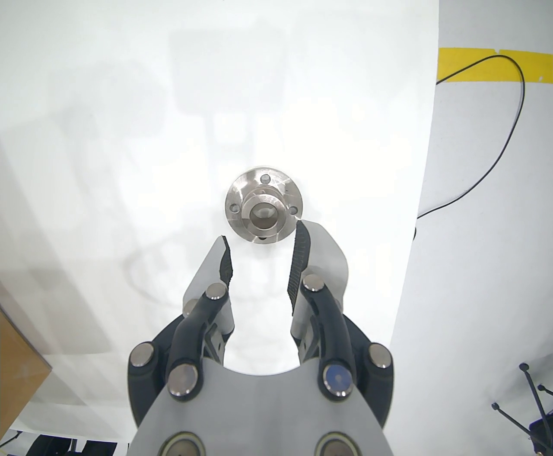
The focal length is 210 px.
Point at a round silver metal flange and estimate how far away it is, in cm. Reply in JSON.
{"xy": [264, 206], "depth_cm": 13.8}
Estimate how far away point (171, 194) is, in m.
0.150
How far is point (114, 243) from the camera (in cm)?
16.6
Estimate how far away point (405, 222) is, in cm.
16.2
